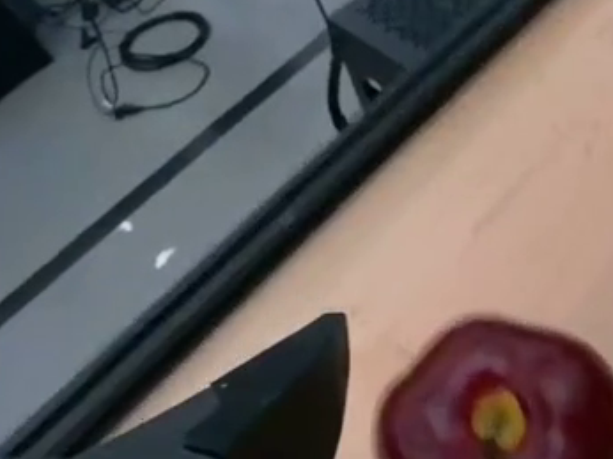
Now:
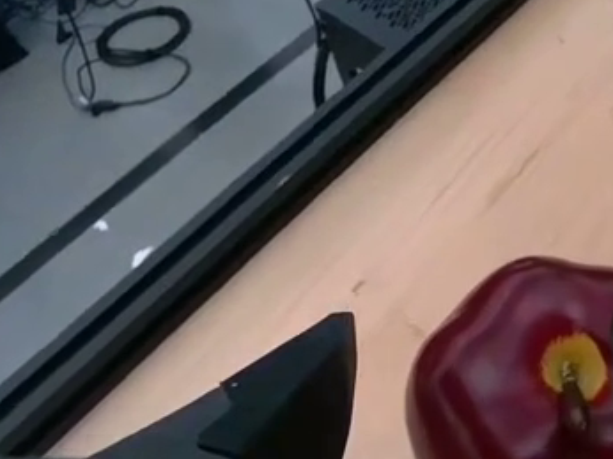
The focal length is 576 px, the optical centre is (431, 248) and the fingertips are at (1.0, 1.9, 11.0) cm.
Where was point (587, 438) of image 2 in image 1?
out of view
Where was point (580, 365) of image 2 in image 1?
[502, 420]
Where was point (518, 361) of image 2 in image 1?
[458, 409]
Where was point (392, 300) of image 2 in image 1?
[383, 325]
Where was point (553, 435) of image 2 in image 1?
out of view
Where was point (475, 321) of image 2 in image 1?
[430, 371]
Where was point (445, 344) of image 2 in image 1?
[404, 391]
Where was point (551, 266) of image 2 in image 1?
[497, 321]
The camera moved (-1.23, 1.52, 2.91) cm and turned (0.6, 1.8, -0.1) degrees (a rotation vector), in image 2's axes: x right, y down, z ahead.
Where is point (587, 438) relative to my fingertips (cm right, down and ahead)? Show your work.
Match in image 1: out of view, so can't triangulate
Depth ≈ 10.0 cm
Right of the camera = (x - centre x) · depth / focal length = (587 - 431) · 10.0 / 576 = 2.7 cm
Down from the camera = (y - centre y) · depth / focal length = (438 - 248) · 10.0 / 576 = 3.3 cm
Offset = (right, down, depth) - fingertips = (2.7, 3.3, 10.0) - (1.0, 1.9, 11.0) = (1.7, 1.4, -1.0) cm
Is that point where the fingertips would close? maybe
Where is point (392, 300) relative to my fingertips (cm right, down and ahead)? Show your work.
Match in image 1: (383, 325)
Lens distortion: small
Corrected for the turn = (383, 325) rotated by (-0.6, -1.8, 0.1) degrees = (365, 331)
Parallax in y = 331 - 300 = 31 px
Pixels from centre = 331 - 248 = 83 px
Depth = (focal length · move down - pixels from centre · move ahead) / parallax = (576 · 1.52 - 83 · 2.91) / 31 = (875.52 - 241.53) / 31 = 633.99 / 31 = 20.5 cm
Right of the camera = (x - centre x) · depth / focal length = (392 - 431) · 20.5 / 576 = -1.4 cm
Down from the camera = (y - centre y) · depth / focal length = (300 - 248) · 20.5 / 576 = 1.9 cm
Offset = (right, down, depth) - fingertips = (-1.4, 1.9, 20.5) - (1.0, 1.9, 11.0) = (-2.4, 0.0, 9.5) cm
Is that point where the fingertips would close? no
